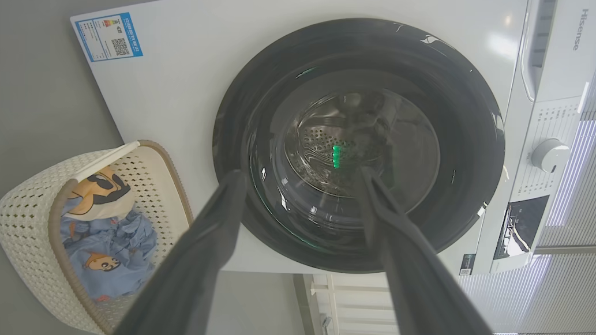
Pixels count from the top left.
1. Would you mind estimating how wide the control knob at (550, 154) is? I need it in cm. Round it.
6cm.
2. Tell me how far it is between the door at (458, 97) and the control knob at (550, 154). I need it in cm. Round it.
20cm.
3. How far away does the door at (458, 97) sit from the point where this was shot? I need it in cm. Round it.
42cm.
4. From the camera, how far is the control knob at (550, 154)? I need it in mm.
456mm.
